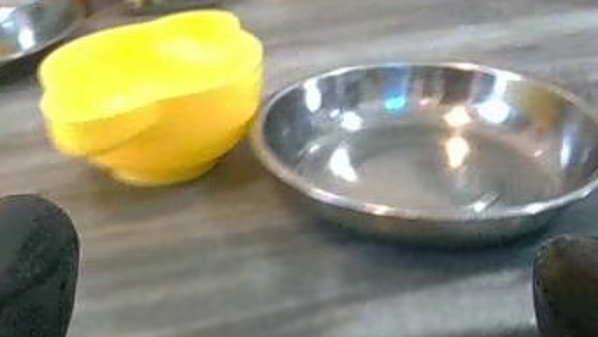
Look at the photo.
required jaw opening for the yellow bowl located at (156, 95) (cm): 10.3
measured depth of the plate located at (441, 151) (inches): 13.9
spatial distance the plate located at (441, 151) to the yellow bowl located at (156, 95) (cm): 14.5
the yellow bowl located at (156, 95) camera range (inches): 11.8
